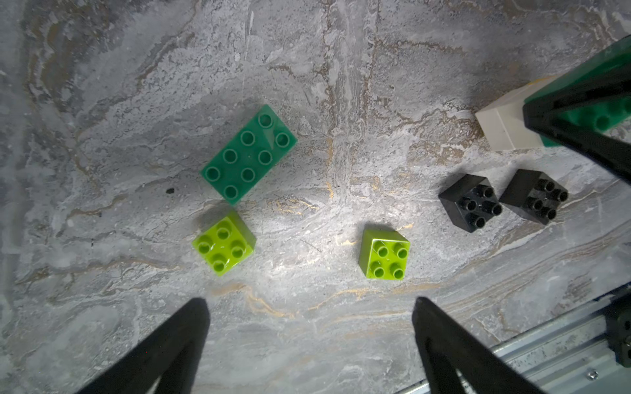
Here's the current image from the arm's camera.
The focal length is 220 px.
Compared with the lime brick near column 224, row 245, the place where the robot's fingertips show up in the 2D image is lower.
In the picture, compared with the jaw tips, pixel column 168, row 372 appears lower.
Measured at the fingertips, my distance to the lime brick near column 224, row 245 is 8.7 centimetres.
